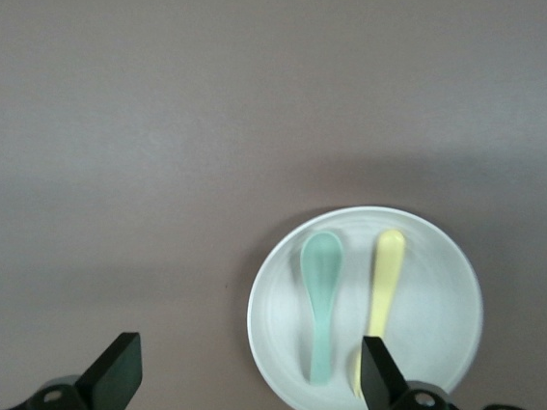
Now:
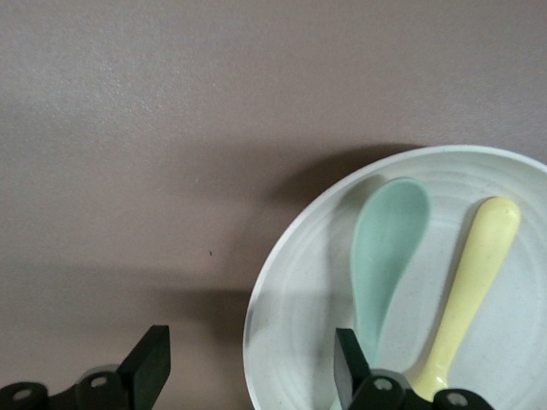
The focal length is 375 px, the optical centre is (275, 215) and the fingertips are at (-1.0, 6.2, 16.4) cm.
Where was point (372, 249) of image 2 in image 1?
[315, 271]
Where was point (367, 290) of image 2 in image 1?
[317, 297]
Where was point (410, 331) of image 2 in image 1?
[353, 318]
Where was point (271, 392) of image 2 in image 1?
[271, 363]
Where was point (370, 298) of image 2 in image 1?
[320, 301]
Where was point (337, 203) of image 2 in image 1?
[291, 247]
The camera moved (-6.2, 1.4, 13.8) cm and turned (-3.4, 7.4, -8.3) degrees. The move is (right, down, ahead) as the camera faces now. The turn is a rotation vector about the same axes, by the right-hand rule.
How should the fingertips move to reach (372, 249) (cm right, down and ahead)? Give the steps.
In image 1: (315, 271)
Lens distortion: small
Corrected for the turn = (315, 271) rotated by (3.4, -7.4, 8.3) degrees = (260, 250)
Shift in x = 260 - 372 = -112 px
Pixels from centre = 260 - 275 = -15 px
Depth = (focal length * move right - pixels from centre * move ahead) / shift = (375 * (-6.2) - (-15) * 13.8) / (-112) = (-2325 - (-207)) / (-112) = -2118 / (-112) = 18.9 cm
Right of the camera = (x - centre x) * depth / focal length = (372 - 275) * 18.9 / 375 = 4.9 cm
Down from the camera = (y - centre y) * depth / focal length = (249 - 215) * 18.9 / 375 = 1.7 cm
From the fingertips = (right, down, depth) - fingertips = (4.9, 1.7, 18.9) - (-1.0, 6.2, 16.4) = (5.9, -4.5, 2.5) cm
Would the fingertips close on that exact spot? no
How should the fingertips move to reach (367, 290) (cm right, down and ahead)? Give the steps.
In image 1: (317, 297)
Lens distortion: small
Corrected for the turn = (317, 297) rotated by (3.4, -7.4, 8.3) degrees = (258, 275)
Shift in x = 258 - 367 = -109 px
Pixels from centre = 258 - 275 = -17 px
Depth = (focal length * move right - pixels from centre * move ahead) / shift = (375 * (-6.2) - (-17) * 13.8) / (-109) = (-2325 - (-234.6)) / (-109) = -2090.4 / (-109) = 19.2 cm
Right of the camera = (x - centre x) * depth / focal length = (367 - 275) * 19.2 / 375 = 4.7 cm
Down from the camera = (y - centre y) * depth / focal length = (290 - 215) * 19.2 / 375 = 3.8 cm
From the fingertips = (right, down, depth) - fingertips = (4.7, 3.8, 19.2) - (-1.0, 6.2, 16.4) = (5.7, -2.4, 2.8) cm
Would the fingertips close on that exact spot? no
